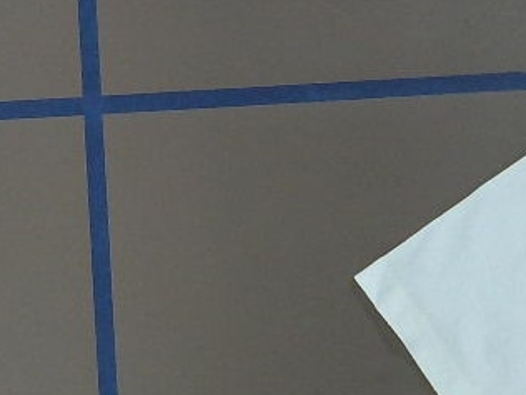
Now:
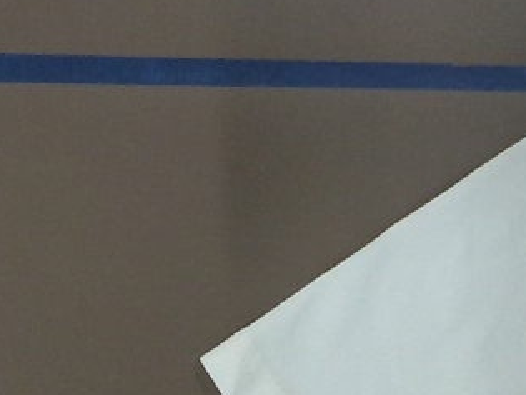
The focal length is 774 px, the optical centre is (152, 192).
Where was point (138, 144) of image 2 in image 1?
[307, 140]
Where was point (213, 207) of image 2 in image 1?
[358, 178]
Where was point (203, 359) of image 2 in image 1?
[356, 277]
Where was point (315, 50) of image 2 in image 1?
[423, 70]
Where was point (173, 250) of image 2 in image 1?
[333, 208]
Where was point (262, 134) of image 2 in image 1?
[389, 128]
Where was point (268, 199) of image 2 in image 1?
[395, 171]
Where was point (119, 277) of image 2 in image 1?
[298, 226]
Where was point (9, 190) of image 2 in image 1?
[226, 175]
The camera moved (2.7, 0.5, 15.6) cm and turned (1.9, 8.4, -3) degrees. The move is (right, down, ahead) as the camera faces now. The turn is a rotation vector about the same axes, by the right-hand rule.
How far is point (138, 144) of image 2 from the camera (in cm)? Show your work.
In image 1: (307, 140)
Lens distortion: small
With the camera's turn undone = (307, 140) rotated by (-1.9, -8.4, 3) degrees = (193, 172)
Parallax in x = 193 - 138 = 55 px
Pixels from centre = 193 - 152 = 41 px
Depth = (focal length × move right - pixels from centre × move ahead) / parallax = (774 × 2.7 - 41 × 15.6) / 55 = (2089.8 - 639.6) / 55 = 1450.2 / 55 = 26.4 cm
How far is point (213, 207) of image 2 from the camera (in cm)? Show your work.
In image 1: (358, 178)
Lens distortion: small
With the camera's turn undone = (358, 178) rotated by (-1.9, -8.4, 3) degrees = (240, 211)
Parallax in x = 240 - 213 = 27 px
Pixels from centre = 240 - 152 = 88 px
Depth = (focal length × move right - pixels from centre × move ahead) / parallax = (774 × 2.7 - 88 × 15.6) / 27 = (2089.8 - 1372.8) / 27 = 717 / 27 = 26.6 cm
